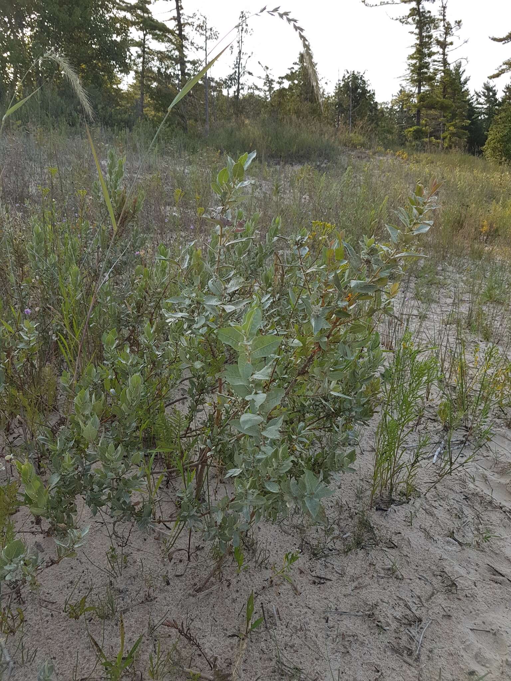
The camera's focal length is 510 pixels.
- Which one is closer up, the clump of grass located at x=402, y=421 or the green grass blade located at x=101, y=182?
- The green grass blade
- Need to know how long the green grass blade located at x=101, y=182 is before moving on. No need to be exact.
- 19cm
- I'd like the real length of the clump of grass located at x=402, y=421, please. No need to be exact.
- 41cm
